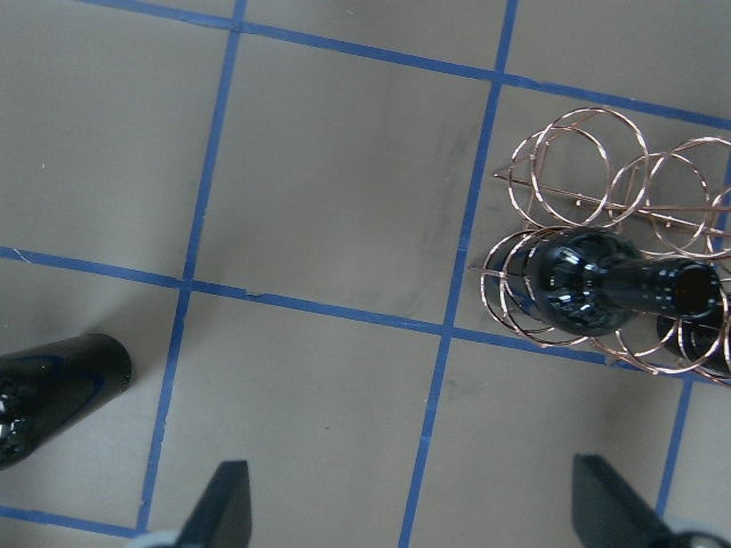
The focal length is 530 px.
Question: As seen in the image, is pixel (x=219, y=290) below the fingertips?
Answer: no

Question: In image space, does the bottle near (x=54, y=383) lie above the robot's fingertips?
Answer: yes

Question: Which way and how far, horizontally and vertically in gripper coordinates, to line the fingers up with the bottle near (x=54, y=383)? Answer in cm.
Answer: 22.9 centimeters left, 4.0 centimeters down

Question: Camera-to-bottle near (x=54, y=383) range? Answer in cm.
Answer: 36.6 centimeters

